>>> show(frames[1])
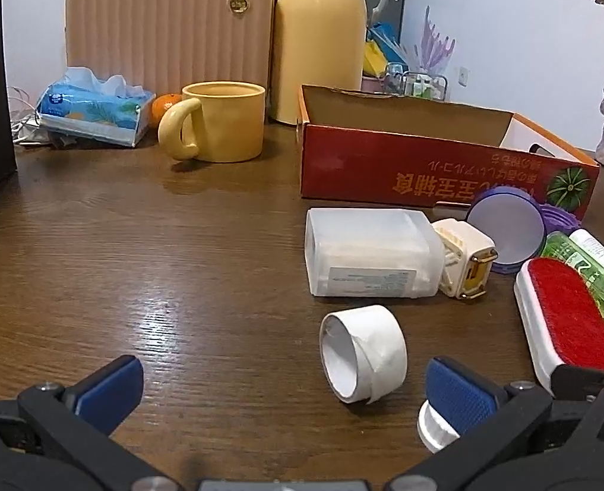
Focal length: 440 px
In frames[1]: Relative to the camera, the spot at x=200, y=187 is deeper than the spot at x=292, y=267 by 0.108 meters.
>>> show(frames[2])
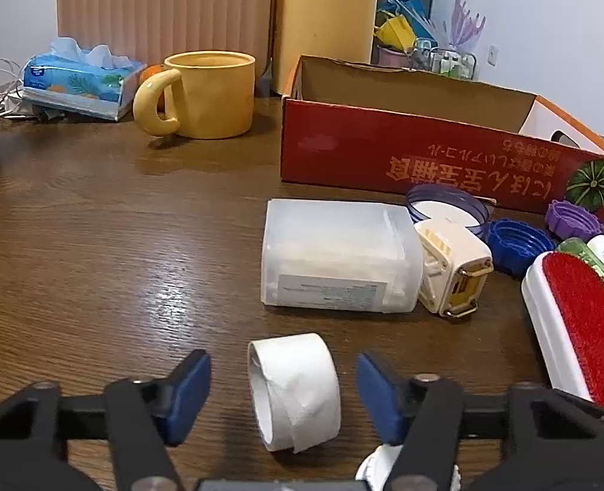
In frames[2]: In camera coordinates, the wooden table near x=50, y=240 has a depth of 0.270 meters.
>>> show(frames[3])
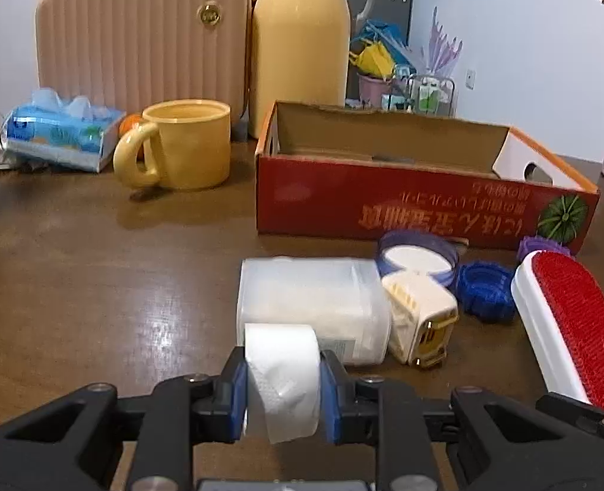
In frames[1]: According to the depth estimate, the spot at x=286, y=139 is 0.577 meters from the camera.
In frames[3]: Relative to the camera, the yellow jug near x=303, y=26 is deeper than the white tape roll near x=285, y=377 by 0.395 meters.
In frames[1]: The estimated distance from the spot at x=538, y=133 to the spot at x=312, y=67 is 0.329 meters.
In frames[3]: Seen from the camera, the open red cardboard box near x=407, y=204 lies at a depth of 0.362 meters.
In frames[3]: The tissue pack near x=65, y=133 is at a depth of 0.452 meters.
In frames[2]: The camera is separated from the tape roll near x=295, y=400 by 0.143 meters.
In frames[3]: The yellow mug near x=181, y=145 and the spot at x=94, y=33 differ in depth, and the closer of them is the yellow mug near x=181, y=145.
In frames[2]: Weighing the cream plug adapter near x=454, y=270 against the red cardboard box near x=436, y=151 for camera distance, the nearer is the cream plug adapter.
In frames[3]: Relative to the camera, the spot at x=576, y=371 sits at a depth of 0.165 meters.
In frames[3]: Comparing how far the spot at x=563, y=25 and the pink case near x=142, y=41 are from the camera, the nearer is the pink case near x=142, y=41.
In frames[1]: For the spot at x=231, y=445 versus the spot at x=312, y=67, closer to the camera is the spot at x=231, y=445.
